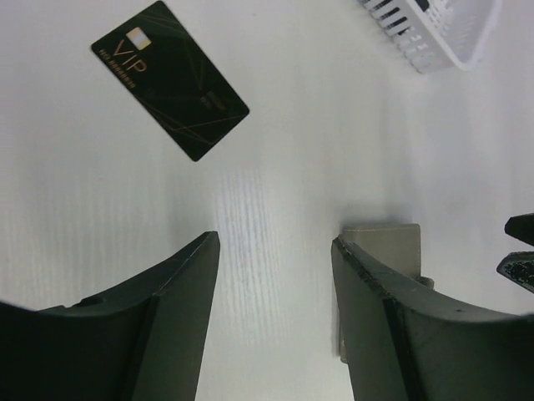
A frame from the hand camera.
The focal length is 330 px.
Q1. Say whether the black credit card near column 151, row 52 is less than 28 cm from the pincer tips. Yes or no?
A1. yes

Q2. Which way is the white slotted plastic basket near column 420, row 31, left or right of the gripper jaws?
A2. Hmm, right.

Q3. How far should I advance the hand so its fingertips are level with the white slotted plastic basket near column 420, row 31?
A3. It's 18.3 cm.

